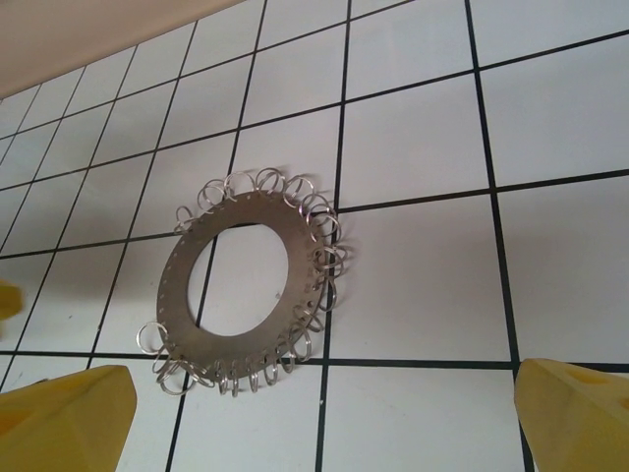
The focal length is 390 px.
Report the point-to-point distance between pixel (286, 96) and pixel (448, 316). [m]
Roughly 0.235 m
Let me know the depth of pixel (533, 91). [m]
Roughly 0.246 m
Could you work out the distance between pixel (533, 91) and pixel (520, 357)? [m]
Roughly 0.167 m
From where this photo was taken, how far away is pixel (448, 316)? [m]
Roughly 0.209 m
Roughly how far is pixel (453, 29) from pixel (575, 27) in the actual scene? [m]
Roughly 0.081 m
Pixel (286, 96) is it farther from camera than pixel (520, 357)?
Yes
which one is more distant pixel (575, 27) or pixel (453, 29)
Pixel (453, 29)
